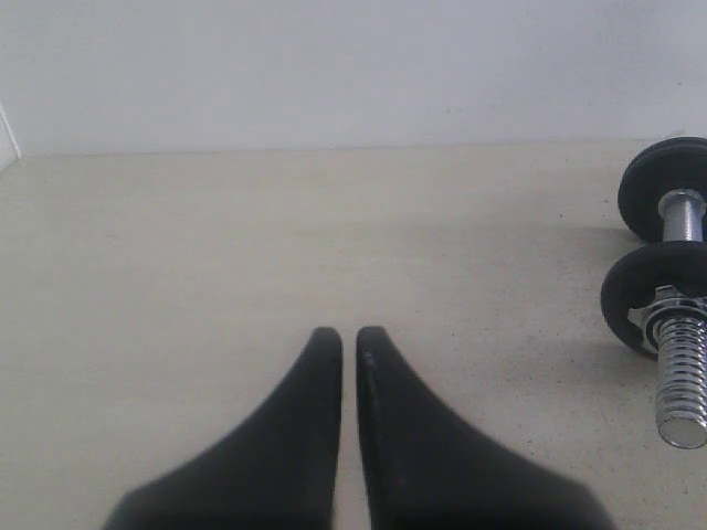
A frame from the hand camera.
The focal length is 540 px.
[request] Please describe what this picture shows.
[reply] A dumbbell with black weights and a threaded metal bar rests on a pale surface, partly cut off by the right edge of the picture, with a white wall behind and two dark gripper fingers in the foreground.
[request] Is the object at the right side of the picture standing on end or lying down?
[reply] Lying down
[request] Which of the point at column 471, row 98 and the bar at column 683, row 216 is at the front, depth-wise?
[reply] bar at column 683, row 216
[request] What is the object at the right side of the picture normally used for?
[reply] Strength training
